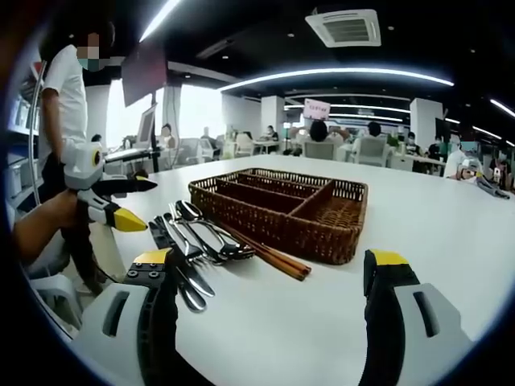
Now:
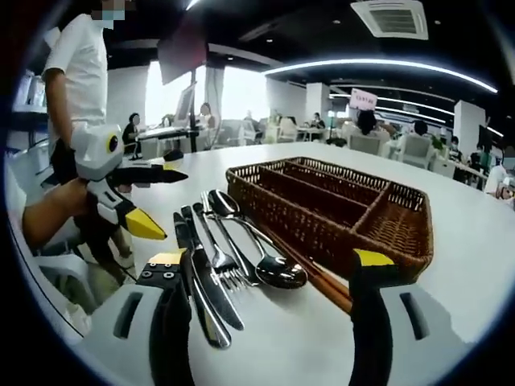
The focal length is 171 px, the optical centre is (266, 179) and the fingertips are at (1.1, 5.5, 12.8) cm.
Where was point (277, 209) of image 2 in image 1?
[232, 210]
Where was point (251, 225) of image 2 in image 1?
[213, 225]
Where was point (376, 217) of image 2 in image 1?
[318, 209]
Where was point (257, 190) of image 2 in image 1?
[215, 197]
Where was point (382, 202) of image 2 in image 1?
[323, 196]
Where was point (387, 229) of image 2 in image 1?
[329, 217]
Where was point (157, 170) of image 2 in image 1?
[132, 181]
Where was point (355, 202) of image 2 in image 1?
[296, 197]
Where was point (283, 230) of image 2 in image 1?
[238, 225]
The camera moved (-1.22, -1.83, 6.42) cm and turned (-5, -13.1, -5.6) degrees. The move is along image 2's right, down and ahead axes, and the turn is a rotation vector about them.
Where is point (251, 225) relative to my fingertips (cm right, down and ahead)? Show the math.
Same point in image 1: (213, 225)
Lens distortion: too large to triangulate
Estimated depth ≈ 23.6 cm
Right of the camera ≈ -2.2 cm
Down from the camera ≈ 6.6 cm
Offset = (right, down, depth) − fingertips = (-2.2, 6.6, 23.6) − (1.1, 5.5, 12.8) = (-3.3, 1.1, 10.8) cm
Would the fingertips close on that exact spot? no
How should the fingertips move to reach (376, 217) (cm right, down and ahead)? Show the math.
Same point in image 1: (318, 209)
Lens distortion: too large to triangulate
Estimated depth ≈ 24.2 cm
Right of the camera ≈ 18.6 cm
Down from the camera ≈ 6.5 cm
Offset = (right, down, depth) − fingertips = (18.6, 6.5, 24.2) − (1.1, 5.5, 12.8) = (17.5, 1.0, 11.4) cm
Would the fingertips close on that exact spot? no
